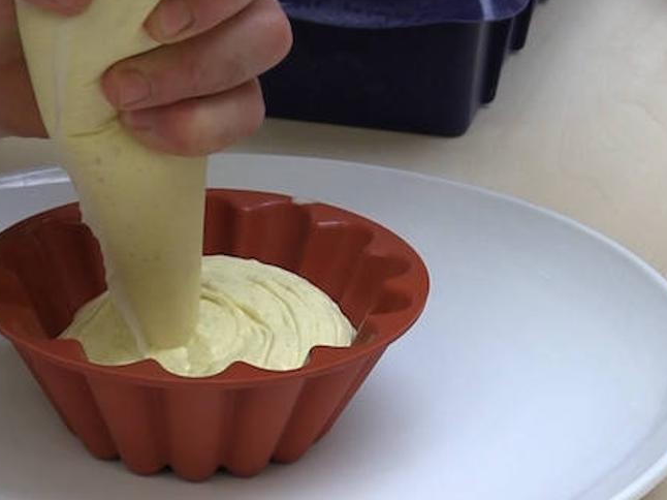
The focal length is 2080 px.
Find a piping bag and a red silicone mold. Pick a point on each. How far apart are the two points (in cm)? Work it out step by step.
Piping bag: pixel (108, 153), depth ≈ 54.8 cm
Red silicone mold: pixel (228, 398), depth ≈ 52.4 cm
Offset in the image plane ≈ 7.0 cm
Depth offset = 54.8 - 52.4 = 2.4 cm
Straight-line distance = √(offset in the image plane² + depth offset²) = √(7.0² + 2.4²) = 7.4 cm
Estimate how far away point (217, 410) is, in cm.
52.5
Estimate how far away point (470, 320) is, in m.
0.61
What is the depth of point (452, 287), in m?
0.63
